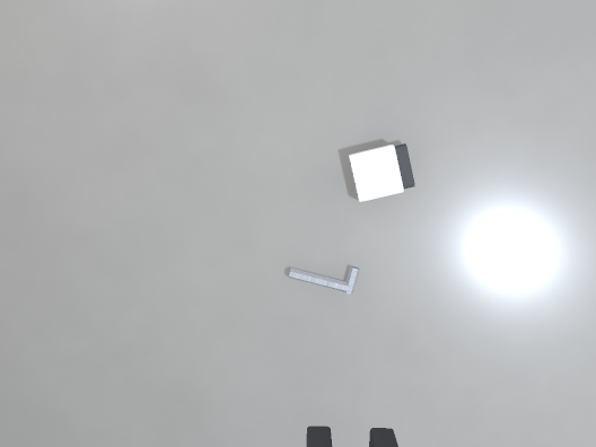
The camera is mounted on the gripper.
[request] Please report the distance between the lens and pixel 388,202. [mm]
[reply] 379 mm
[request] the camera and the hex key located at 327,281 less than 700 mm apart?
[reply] Yes
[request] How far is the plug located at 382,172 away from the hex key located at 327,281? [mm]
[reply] 82 mm
